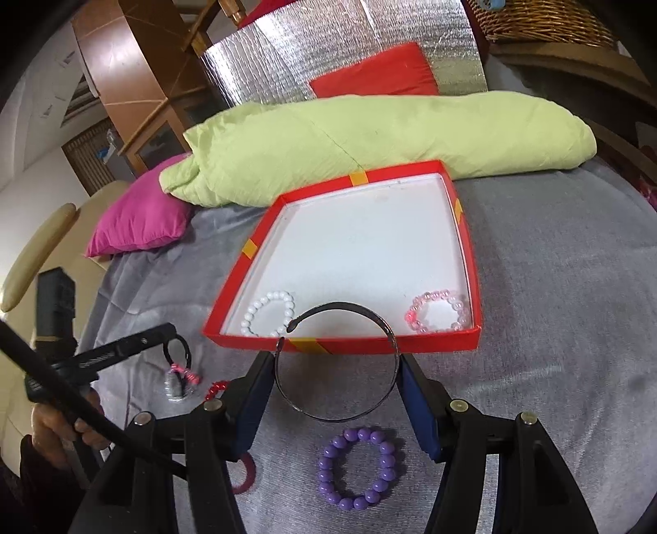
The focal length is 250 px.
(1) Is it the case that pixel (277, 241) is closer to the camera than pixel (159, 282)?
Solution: Yep.
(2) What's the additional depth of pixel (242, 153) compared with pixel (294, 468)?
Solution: About 21.8cm.
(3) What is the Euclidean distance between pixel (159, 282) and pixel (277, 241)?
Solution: About 33.6cm.
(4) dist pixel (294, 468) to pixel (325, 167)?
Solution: About 37.4cm.
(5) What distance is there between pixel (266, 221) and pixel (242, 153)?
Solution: About 14.1cm.
